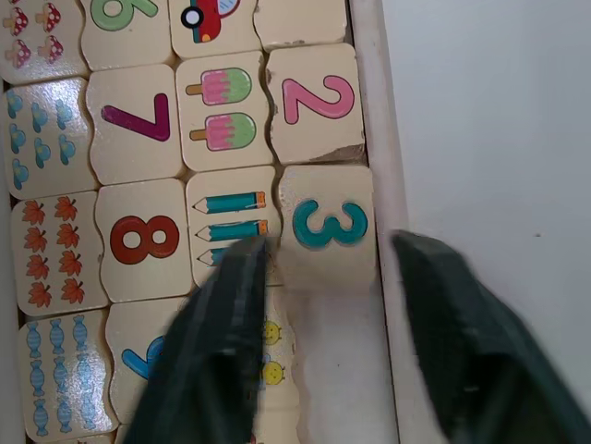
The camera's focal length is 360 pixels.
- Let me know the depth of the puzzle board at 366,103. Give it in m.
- It's 0.112 meters away.
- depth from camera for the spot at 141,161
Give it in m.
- Somewhere near 0.112 meters.
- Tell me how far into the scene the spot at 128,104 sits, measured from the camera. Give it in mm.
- Its depth is about 112 millimeters.
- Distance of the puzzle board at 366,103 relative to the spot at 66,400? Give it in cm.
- It comes to 13.0 centimeters.
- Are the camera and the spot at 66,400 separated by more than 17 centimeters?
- No
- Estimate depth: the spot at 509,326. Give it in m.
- It's 0.064 meters away.
